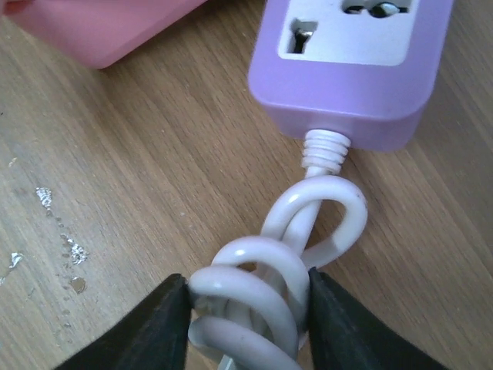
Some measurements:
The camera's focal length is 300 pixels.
lateral correction for the plug at [347, 67] ... right
end effector to the pink socket cube axial ... 1.5 inches
sideways alignment to the pink socket cube ... left by 2.0 inches
the plug at [347, 67] distance along gripper axis ... 0.5 inches
Hand cam up/down from the tool axis for the pink socket cube ... up
